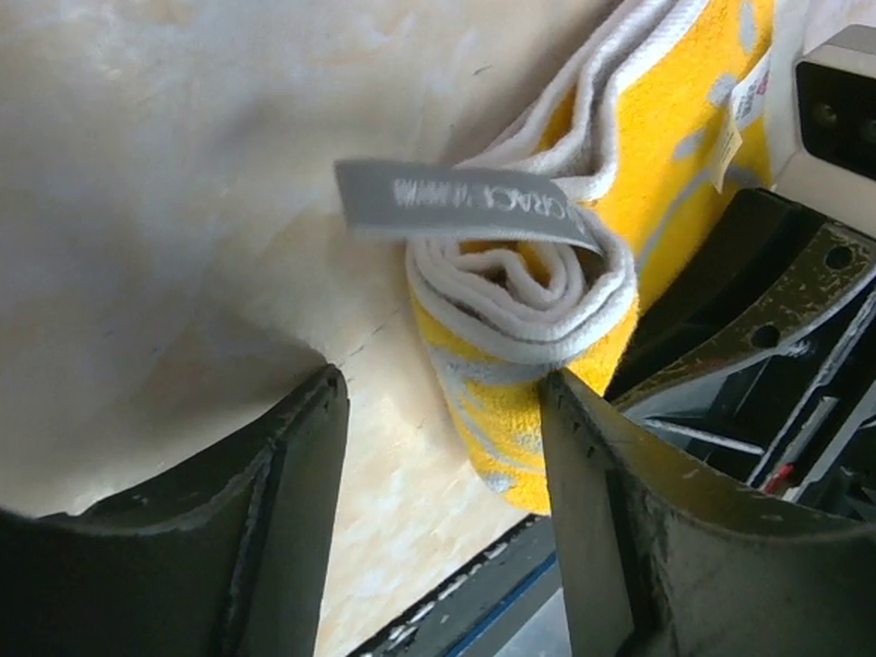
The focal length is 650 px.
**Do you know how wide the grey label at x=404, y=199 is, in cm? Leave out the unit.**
1.2

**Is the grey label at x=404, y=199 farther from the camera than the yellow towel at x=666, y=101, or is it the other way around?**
yellow towel

